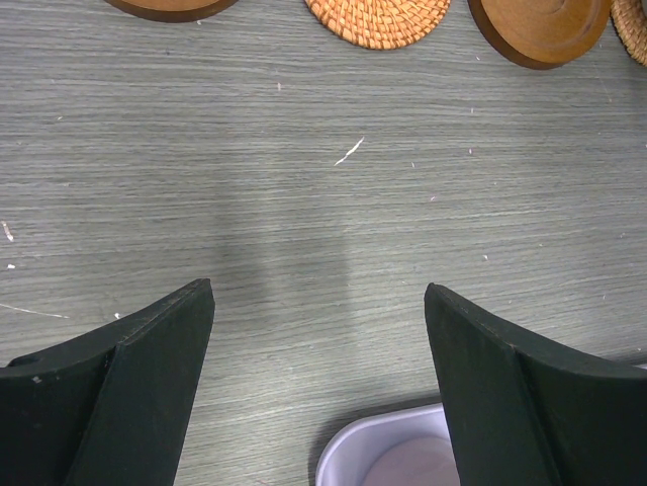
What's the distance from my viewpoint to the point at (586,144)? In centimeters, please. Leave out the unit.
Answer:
28.3
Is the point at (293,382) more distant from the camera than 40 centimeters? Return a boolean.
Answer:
False
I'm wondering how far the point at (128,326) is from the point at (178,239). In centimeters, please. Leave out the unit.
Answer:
12.5
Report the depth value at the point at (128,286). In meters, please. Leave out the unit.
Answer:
0.210
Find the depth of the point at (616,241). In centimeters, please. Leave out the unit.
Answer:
28.8
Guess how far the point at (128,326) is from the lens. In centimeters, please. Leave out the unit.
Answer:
9.7
